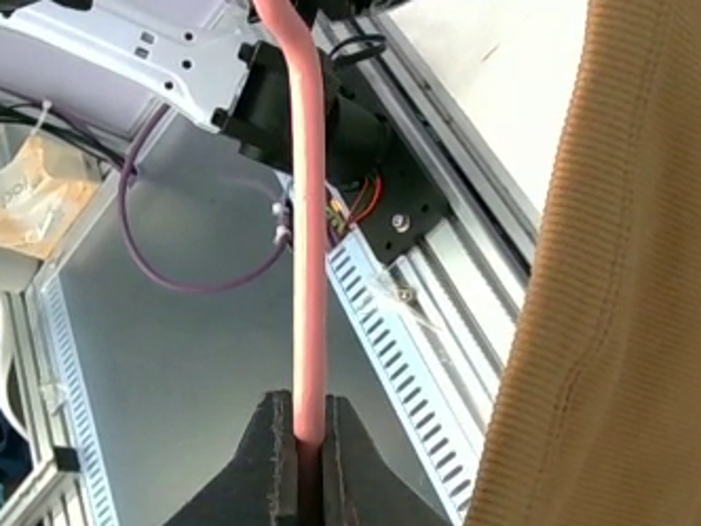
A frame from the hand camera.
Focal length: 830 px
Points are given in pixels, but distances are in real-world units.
**What's the distance between the point at (535, 201) and the point at (362, 241)? Reply in plain English.**
The point at (362, 241) lies at a distance from the point at (535, 201) of about 6.0 inches.

**How far is the point at (121, 81) from where the picture was taken? Reply in plain English.**
The camera's distance to the point at (121, 81) comes out to 35.2 inches.

**What's the distance to the point at (535, 201) from the camera position? Reply in plain English.**
Seen from the camera, the point at (535, 201) lies at a depth of 22.2 inches.

**Need the closer of the point at (414, 438) and the point at (70, 501) to the camera. Reply in plain English.**
In the depth comparison of the point at (414, 438) and the point at (70, 501), the closer one is the point at (414, 438).

